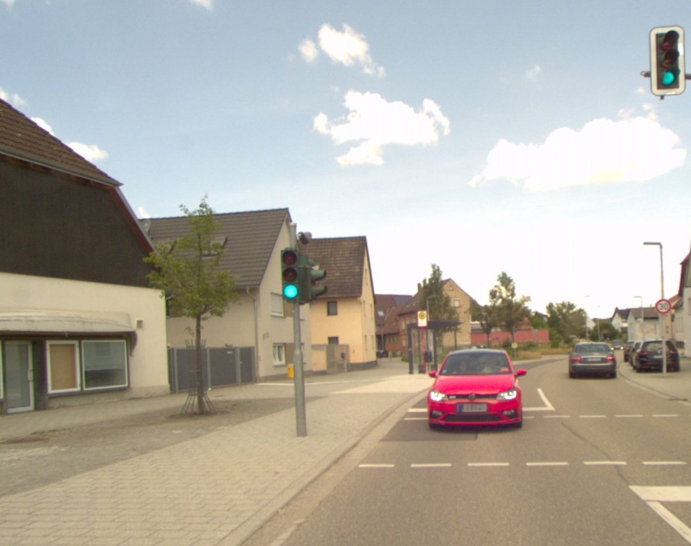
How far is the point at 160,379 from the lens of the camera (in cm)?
2051

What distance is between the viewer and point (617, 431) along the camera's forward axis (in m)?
8.17

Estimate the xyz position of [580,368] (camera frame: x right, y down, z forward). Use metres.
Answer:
(8.80, 3.49, 18.00)

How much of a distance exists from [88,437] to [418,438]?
676 centimetres

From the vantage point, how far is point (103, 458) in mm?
8674

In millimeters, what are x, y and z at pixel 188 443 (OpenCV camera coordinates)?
(-2699, 3057, 9632)

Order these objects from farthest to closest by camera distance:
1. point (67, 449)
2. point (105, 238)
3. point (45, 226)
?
point (105, 238) → point (45, 226) → point (67, 449)

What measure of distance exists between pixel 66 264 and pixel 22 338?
2.67m

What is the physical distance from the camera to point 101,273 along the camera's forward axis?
19198 mm

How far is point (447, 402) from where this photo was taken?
29.5 ft

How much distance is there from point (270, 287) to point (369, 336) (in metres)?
14.6

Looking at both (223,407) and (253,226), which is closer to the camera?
(223,407)

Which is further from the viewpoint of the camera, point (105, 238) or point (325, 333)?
point (325, 333)

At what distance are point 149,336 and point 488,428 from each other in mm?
14699

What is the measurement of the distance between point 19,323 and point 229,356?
30.9 feet

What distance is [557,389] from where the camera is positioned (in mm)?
15291

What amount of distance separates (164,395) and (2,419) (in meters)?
5.42

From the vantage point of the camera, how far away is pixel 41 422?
571 inches

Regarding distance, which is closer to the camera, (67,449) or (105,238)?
(67,449)

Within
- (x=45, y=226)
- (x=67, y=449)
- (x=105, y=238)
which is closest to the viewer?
(x=67, y=449)

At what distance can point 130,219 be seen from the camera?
20.2 metres

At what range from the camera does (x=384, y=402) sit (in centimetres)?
1413

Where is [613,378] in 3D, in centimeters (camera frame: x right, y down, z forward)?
(1041, 400, 1846)
